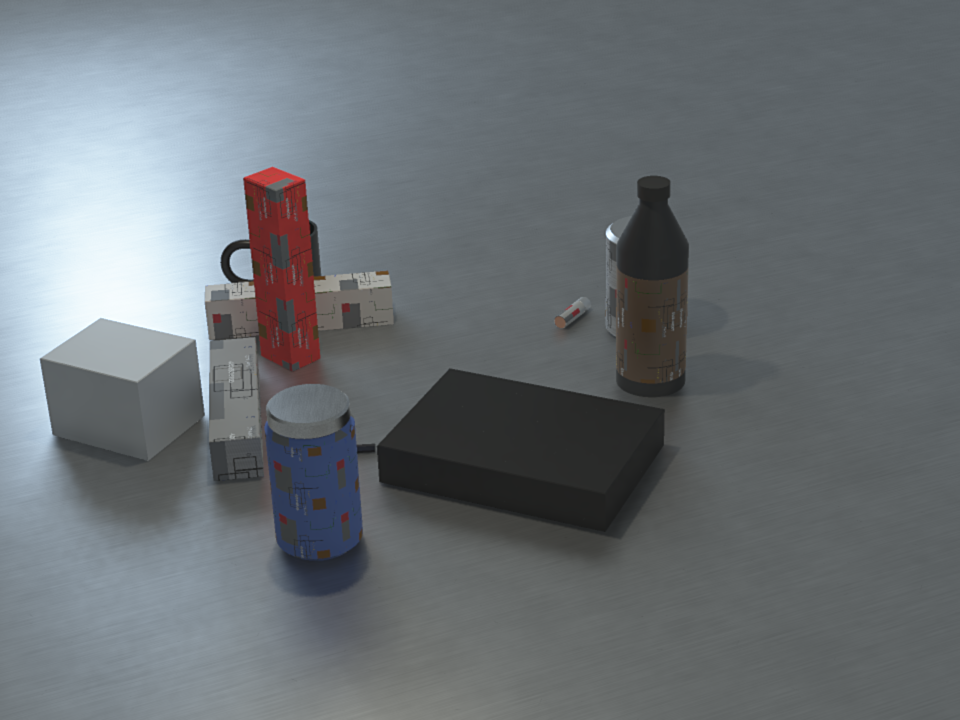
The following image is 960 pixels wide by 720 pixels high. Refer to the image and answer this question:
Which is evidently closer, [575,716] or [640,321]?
[575,716]

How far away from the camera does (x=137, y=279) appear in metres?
1.92

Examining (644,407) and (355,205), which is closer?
(644,407)

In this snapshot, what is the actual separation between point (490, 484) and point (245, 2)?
4.972 ft

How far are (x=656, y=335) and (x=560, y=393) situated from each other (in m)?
0.11

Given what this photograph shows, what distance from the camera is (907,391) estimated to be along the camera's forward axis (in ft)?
5.43

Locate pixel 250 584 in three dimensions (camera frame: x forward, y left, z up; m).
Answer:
(1.417, 0.184, -0.180)

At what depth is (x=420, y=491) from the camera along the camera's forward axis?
5.020 feet

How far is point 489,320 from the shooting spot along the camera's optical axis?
5.935 feet

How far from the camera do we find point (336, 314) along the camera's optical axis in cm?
179.4

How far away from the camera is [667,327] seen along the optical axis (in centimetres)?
162.8

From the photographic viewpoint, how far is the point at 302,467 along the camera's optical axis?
1.39 metres

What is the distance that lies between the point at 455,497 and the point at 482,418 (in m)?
0.08

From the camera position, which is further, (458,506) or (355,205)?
(355,205)

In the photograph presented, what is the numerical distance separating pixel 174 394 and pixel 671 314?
458mm

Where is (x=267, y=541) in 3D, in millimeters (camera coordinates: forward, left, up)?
(1470, 176, -151)

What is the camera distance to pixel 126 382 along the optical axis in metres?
1.55
